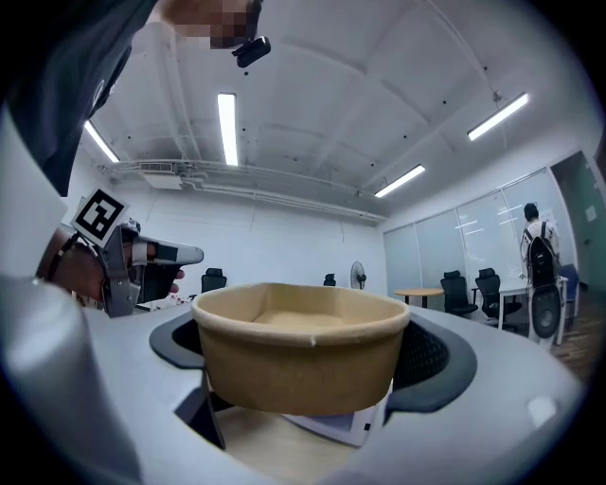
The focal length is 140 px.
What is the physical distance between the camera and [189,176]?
2587mm

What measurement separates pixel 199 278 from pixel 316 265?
2.793m

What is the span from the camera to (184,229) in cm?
282.1

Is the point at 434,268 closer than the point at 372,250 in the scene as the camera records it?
Yes

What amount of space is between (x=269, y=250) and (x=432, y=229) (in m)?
4.130

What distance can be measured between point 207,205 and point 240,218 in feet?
3.063

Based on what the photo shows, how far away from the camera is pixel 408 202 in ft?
11.801

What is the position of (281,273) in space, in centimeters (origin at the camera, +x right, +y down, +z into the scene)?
(-49.1, 82.3, 330.1)

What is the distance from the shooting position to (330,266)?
12.251 feet

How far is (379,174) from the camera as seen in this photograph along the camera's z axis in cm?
335.1

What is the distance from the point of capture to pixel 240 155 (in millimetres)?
3130

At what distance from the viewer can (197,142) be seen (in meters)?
2.417

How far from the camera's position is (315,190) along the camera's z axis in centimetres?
423.3

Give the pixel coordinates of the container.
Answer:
(300, 352)

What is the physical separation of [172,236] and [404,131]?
572.3 centimetres

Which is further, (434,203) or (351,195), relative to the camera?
(351,195)

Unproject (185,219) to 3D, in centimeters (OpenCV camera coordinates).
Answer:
(-283.7, -46.2, 288.0)
